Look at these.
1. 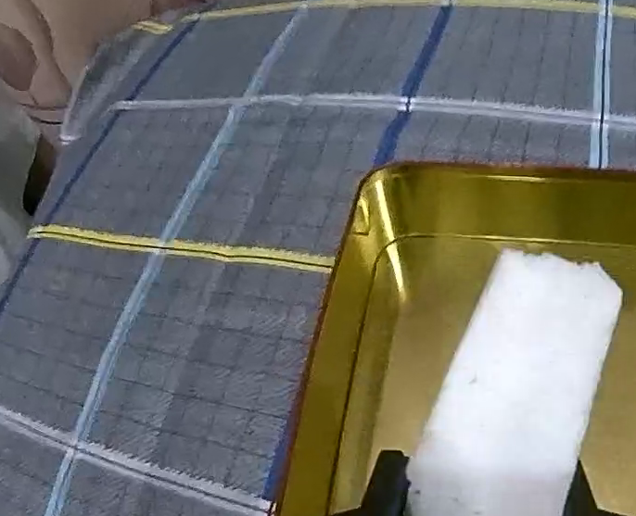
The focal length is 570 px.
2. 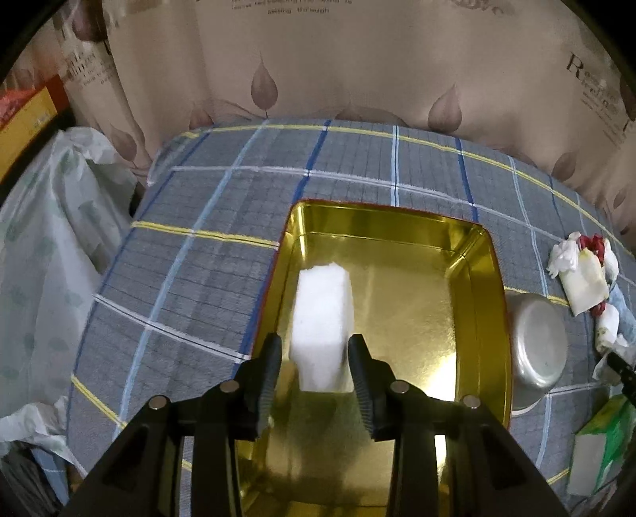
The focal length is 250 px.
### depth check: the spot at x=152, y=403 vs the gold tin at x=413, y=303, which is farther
The gold tin at x=413, y=303

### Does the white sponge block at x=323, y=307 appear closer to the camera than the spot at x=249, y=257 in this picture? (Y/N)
Y

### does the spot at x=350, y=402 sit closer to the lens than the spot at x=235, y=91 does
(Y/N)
Y

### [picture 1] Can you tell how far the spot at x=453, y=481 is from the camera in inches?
~3.2 inches

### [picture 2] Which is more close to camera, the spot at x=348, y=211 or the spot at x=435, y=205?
The spot at x=348, y=211

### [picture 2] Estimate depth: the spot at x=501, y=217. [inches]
~9.3 inches

